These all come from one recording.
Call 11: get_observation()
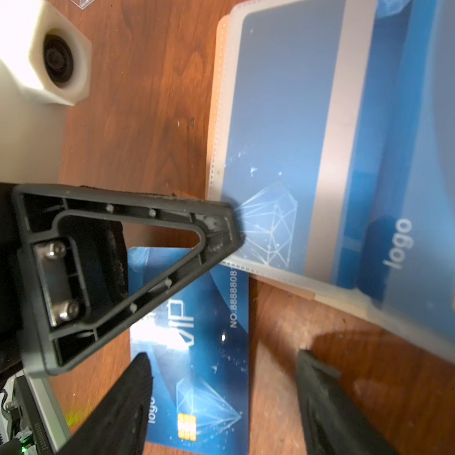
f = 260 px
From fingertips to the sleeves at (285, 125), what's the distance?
84 millimeters
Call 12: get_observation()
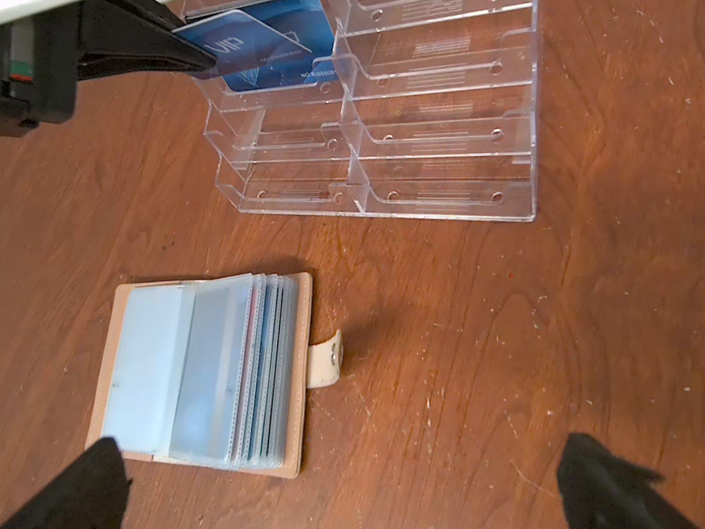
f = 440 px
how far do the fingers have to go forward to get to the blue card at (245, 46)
204 millimeters
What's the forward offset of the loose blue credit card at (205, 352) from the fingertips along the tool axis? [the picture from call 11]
14 millimeters
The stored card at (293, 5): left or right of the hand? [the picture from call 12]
left
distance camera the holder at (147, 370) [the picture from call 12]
286 millimeters
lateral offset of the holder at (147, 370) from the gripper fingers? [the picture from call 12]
left by 130 millimeters
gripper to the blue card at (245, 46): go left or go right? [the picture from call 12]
left
